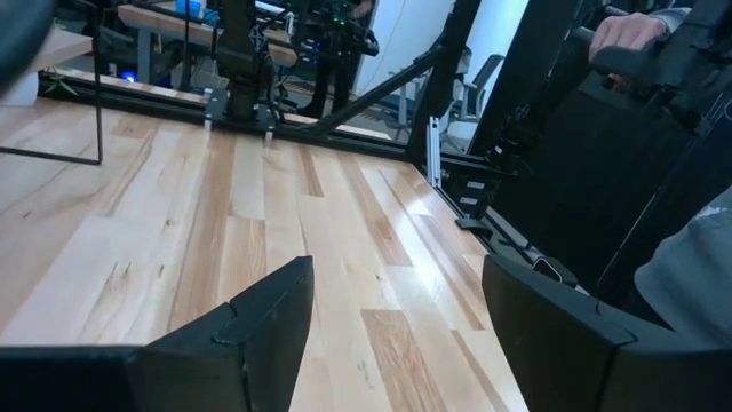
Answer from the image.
[request] Depth reading at the point at (588, 126)? Report lengths in cm.
[reply] 226.7 cm.
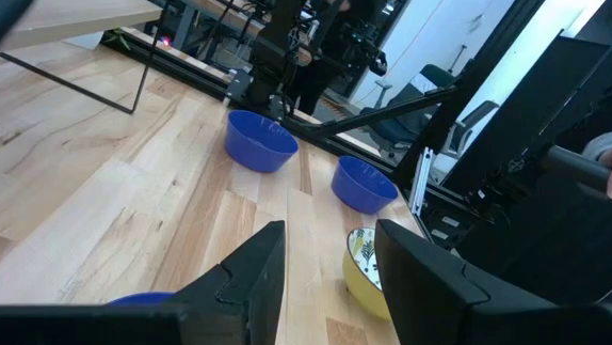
[request] Depth reading at the point at (511, 272)? Report lengths in cm.
[reply] 231.2 cm.
